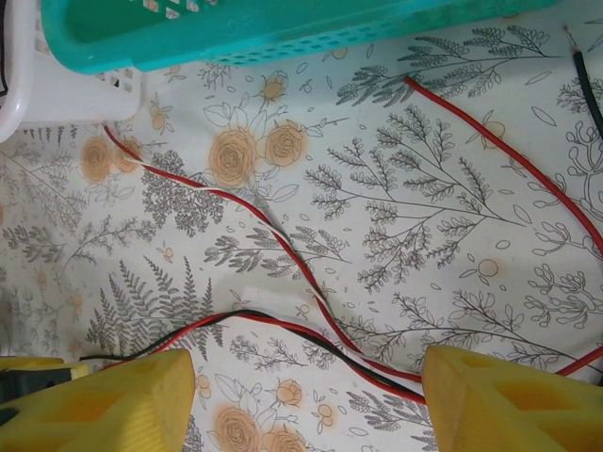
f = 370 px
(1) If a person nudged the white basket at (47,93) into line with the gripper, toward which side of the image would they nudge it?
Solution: Right
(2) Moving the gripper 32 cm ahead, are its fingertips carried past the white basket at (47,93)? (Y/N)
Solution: Y
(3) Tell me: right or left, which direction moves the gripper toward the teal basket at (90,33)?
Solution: Left
